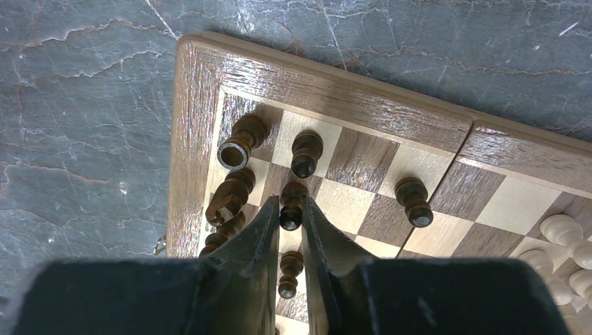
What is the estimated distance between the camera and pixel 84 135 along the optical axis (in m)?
0.198

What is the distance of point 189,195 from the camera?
0.179m

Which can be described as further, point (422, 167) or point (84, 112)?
point (84, 112)

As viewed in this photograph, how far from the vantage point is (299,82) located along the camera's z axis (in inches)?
5.51

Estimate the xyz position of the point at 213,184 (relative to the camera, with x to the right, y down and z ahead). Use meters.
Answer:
(-0.046, 0.010, 0.173)

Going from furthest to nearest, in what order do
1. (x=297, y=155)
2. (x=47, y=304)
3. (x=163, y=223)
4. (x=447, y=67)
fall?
(x=163, y=223), (x=447, y=67), (x=297, y=155), (x=47, y=304)

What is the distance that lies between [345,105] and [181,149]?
91mm

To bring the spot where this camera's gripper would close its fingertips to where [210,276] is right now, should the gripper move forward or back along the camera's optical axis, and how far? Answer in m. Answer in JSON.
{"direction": "back", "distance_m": 0.111}

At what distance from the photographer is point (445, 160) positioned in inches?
5.88

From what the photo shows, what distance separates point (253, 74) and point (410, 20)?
0.080m

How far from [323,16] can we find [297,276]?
145mm

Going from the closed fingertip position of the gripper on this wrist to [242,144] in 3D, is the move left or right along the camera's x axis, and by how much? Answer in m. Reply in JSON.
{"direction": "left", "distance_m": 0.020}

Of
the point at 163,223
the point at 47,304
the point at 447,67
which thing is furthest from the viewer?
the point at 163,223

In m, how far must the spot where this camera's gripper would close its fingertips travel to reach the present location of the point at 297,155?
0.029

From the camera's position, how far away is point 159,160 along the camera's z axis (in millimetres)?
200

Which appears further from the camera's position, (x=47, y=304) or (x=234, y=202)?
(x=234, y=202)

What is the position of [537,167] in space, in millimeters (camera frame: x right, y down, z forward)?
(119, 0, 145)

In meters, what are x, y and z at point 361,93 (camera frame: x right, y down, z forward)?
(0.031, -0.034, 0.139)

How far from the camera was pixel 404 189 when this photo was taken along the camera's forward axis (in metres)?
0.151

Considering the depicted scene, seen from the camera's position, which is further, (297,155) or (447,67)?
(447,67)

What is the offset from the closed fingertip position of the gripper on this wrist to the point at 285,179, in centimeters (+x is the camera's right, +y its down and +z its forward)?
(-0.3, -1.1, 1.6)

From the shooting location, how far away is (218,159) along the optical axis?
12.9cm

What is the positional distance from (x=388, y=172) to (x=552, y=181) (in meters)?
0.080

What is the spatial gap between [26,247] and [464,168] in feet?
1.124

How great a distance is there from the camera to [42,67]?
0.586 ft

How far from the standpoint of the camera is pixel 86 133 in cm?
19.7

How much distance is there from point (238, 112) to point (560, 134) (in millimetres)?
163
